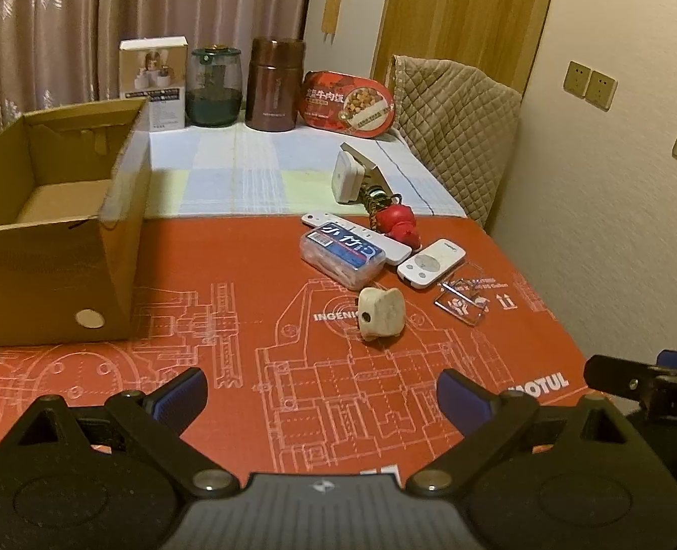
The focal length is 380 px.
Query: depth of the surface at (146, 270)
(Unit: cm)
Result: 37
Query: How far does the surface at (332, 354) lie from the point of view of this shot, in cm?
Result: 33
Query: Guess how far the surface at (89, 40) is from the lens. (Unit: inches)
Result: 42
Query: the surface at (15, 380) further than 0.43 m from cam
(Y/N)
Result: N
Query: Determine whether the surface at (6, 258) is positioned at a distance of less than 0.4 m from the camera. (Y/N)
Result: Y
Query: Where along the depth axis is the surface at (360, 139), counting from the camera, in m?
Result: 0.76
